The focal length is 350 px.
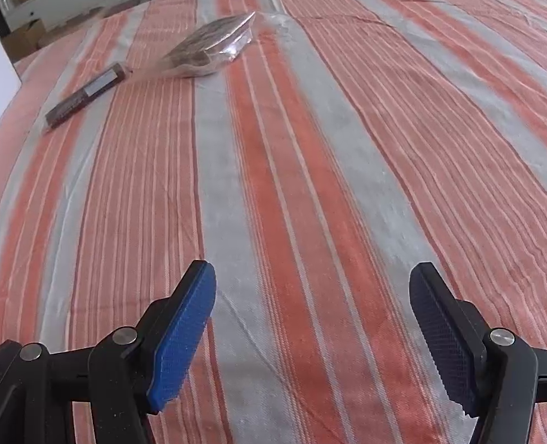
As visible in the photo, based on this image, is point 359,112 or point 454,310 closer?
point 454,310

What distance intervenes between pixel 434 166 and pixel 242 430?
16.8 cm

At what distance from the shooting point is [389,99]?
0.222 m

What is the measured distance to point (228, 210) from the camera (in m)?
0.190

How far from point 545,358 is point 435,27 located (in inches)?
12.82

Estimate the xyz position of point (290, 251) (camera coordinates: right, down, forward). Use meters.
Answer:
(0.008, 0.015, 0.170)

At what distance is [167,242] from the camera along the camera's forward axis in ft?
0.608

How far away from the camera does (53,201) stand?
8.77 inches

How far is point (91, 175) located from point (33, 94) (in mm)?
247

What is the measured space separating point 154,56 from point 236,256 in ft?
0.874

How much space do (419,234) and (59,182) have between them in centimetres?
25.3

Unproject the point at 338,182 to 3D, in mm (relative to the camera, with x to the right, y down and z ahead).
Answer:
(36, -22, 189)

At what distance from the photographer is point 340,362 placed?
0.442 ft

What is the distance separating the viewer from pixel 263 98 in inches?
9.65

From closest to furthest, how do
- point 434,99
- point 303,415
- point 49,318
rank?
point 303,415
point 49,318
point 434,99

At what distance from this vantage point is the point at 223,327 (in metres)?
0.153

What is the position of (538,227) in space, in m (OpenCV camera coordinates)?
(0.139, 0.008, 0.145)

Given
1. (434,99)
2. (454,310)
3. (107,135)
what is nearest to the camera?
(454,310)

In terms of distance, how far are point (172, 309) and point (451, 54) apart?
288 mm

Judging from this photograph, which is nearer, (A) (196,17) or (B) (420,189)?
(B) (420,189)

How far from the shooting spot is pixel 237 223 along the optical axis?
0.184 metres

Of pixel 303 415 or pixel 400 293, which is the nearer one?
pixel 303 415

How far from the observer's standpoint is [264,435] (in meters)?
0.123
